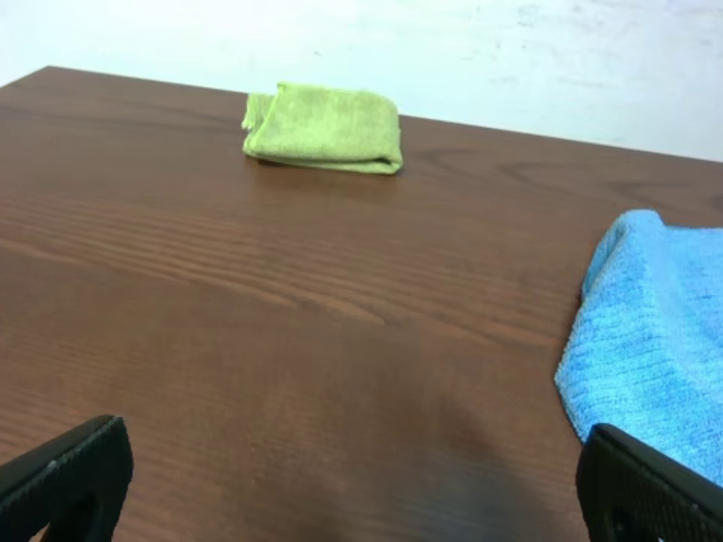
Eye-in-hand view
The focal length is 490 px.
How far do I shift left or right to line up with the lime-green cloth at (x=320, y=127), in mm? 30 millimetres to the left.
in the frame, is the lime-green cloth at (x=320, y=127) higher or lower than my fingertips Higher.
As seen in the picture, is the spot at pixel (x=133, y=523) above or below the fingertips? Below.
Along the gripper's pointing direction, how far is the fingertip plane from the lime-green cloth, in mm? Around 416 millimetres.
